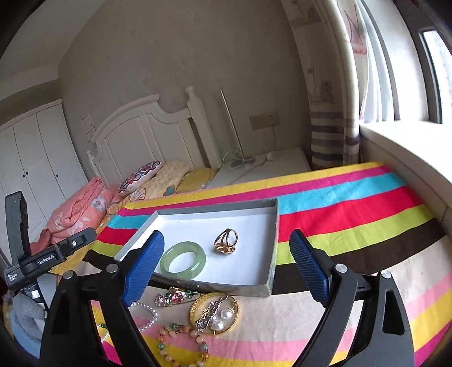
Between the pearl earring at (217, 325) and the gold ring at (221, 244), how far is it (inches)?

roughly 5.2 inches

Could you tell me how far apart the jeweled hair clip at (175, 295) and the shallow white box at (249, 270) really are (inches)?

roughly 4.3 inches

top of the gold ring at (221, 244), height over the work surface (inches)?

roughly 0.7 inches

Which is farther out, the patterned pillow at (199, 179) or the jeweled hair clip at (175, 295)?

the patterned pillow

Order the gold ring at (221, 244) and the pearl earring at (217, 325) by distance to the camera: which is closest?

the pearl earring

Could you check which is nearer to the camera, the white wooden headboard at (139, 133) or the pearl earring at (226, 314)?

the pearl earring

